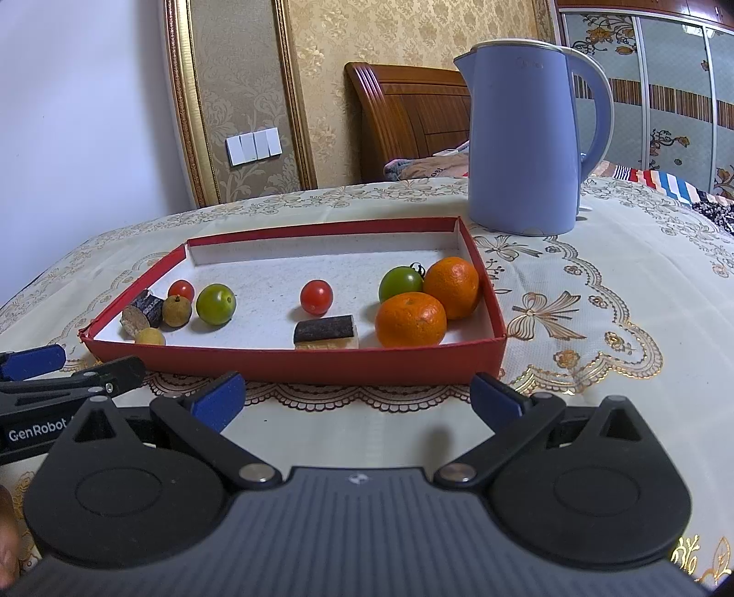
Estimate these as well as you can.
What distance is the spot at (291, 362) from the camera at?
The camera is 7.3 inches from the spot at (291, 362).
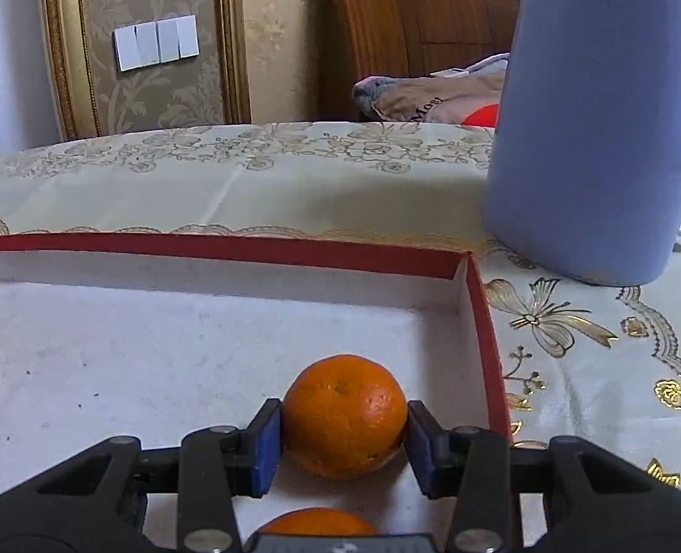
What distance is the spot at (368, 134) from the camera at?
The camera is 18.6 inches from the spot at (368, 134).
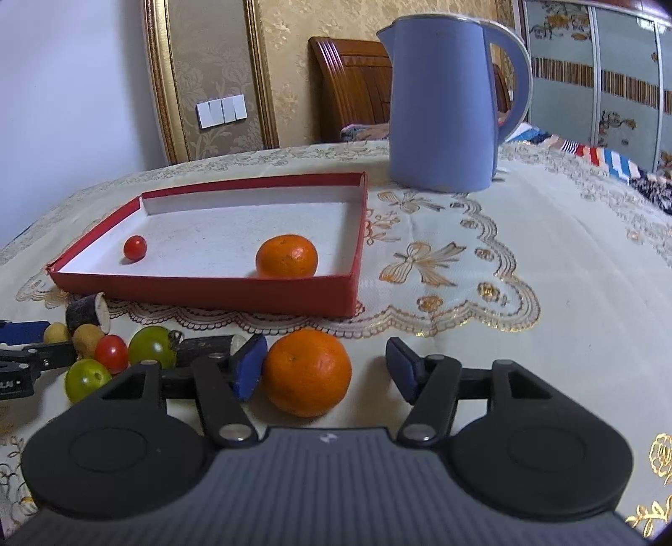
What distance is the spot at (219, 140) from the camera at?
The camera is 38.5 inches from the spot at (219, 140).
